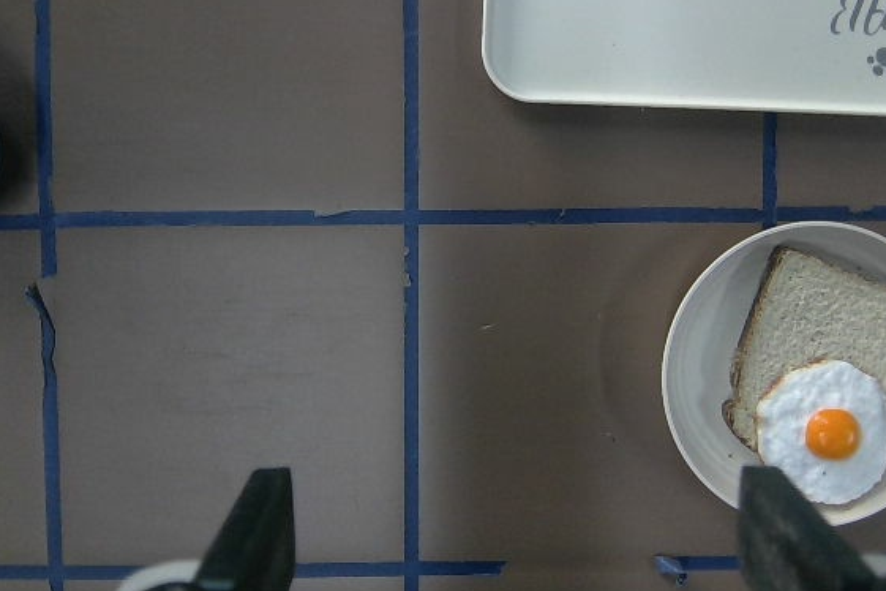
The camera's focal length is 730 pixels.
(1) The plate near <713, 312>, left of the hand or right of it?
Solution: right
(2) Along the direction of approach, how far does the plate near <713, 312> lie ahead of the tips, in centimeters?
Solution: Around 32.3 cm forward.
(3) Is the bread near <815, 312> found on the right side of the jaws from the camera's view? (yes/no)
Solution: Yes.
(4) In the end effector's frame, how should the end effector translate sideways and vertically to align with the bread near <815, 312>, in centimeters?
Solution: The gripper should go 22.2 cm right and 3.3 cm down.
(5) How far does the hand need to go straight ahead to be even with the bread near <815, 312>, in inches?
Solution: 12.2 in from the fingertips.
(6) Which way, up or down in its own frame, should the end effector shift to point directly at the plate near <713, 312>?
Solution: In the gripper frame, pointing straight at the plate near <713, 312> requires the gripper to move down.
